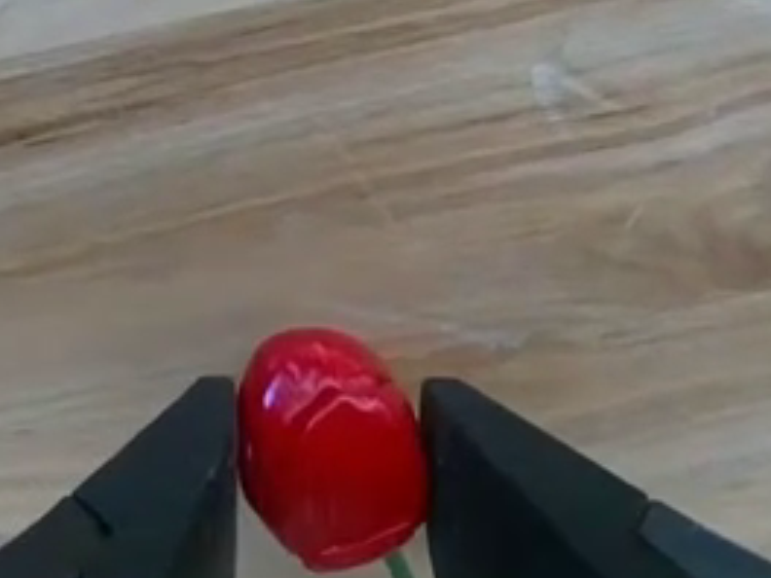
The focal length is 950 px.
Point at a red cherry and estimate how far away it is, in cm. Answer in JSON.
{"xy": [331, 459], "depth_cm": 9.8}
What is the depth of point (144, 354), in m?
0.114
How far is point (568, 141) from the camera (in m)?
0.105
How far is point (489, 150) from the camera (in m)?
0.105
